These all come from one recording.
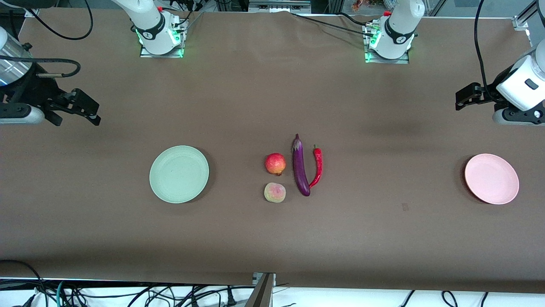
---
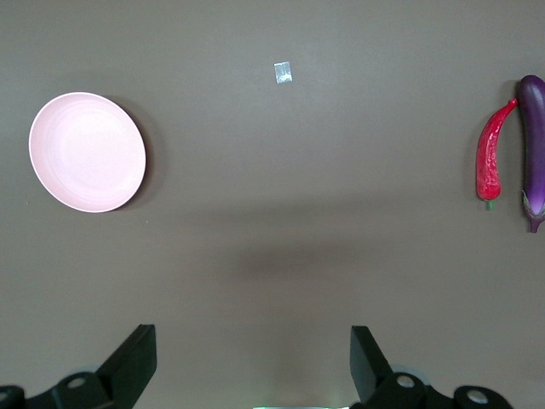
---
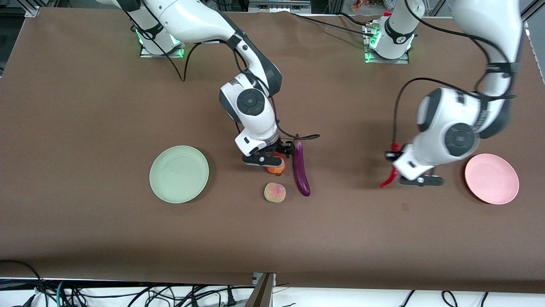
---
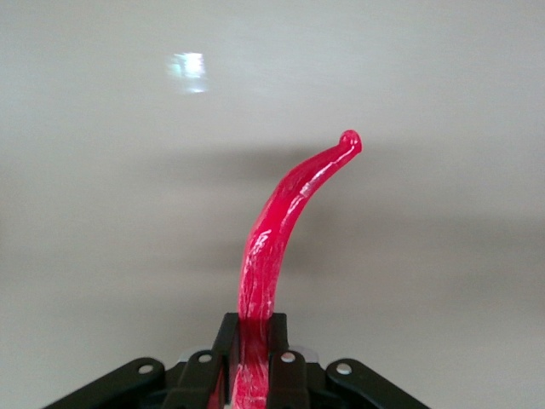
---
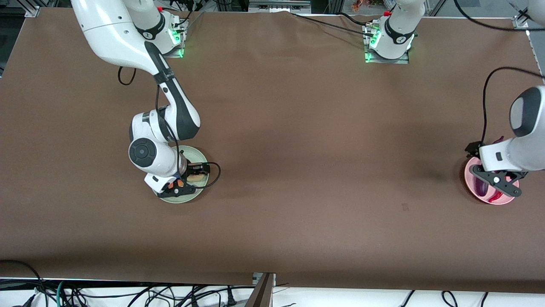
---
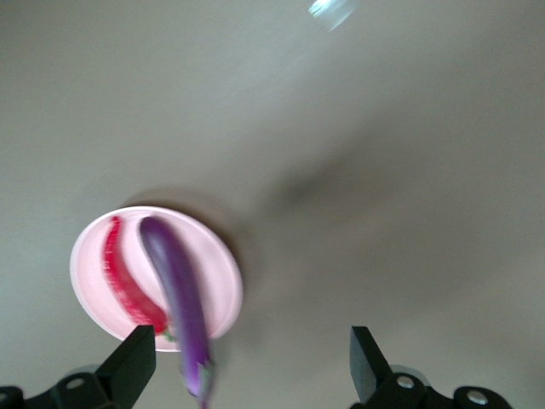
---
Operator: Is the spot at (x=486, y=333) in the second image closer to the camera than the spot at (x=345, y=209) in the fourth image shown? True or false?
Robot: false
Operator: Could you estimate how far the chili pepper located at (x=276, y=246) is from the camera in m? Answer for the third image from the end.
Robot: 0.160 meters
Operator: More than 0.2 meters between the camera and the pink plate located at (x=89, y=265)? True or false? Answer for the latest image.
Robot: true
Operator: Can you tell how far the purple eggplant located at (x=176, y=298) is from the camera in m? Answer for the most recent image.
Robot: 0.366 meters
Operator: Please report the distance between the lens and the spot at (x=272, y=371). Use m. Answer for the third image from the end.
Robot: 0.110 meters
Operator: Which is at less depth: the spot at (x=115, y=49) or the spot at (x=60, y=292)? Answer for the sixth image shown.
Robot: the spot at (x=115, y=49)
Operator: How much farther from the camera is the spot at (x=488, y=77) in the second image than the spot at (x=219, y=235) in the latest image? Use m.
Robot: 0.113 meters
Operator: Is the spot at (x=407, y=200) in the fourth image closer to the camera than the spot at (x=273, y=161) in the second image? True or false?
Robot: true
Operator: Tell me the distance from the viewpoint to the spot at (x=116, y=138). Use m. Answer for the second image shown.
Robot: 0.554 meters
